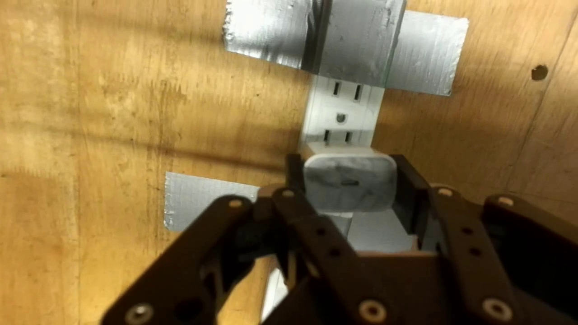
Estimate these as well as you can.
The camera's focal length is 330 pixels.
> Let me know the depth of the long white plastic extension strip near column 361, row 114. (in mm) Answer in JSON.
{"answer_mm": 207}
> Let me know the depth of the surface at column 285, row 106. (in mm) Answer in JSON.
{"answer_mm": 232}
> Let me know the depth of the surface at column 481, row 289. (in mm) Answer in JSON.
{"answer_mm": 72}
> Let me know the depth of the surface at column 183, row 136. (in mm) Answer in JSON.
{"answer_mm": 240}
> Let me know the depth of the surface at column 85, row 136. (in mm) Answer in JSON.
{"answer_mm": 242}
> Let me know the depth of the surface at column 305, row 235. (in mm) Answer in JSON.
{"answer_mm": 93}
